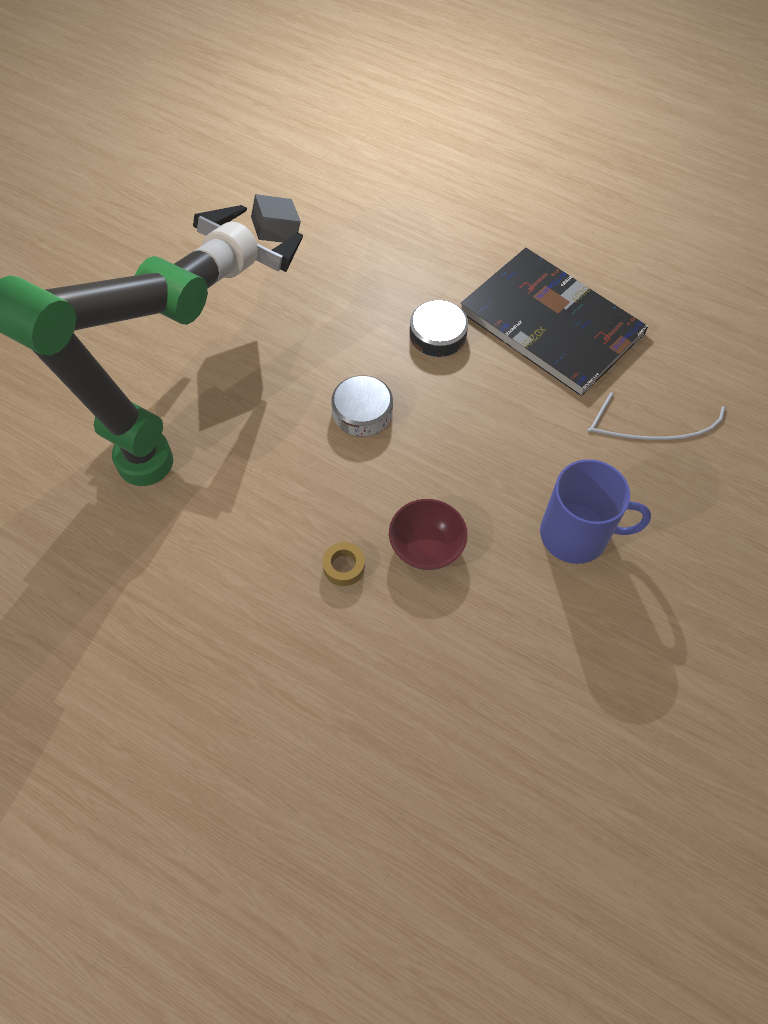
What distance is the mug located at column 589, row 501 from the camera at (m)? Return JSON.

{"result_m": 1.11}

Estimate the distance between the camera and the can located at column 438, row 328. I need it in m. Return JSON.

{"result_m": 1.22}

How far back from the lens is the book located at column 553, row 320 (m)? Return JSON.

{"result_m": 1.25}

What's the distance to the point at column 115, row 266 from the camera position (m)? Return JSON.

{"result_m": 1.32}

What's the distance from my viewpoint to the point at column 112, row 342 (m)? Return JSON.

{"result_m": 1.25}

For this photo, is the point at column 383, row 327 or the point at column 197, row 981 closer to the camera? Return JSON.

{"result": "point at column 197, row 981"}

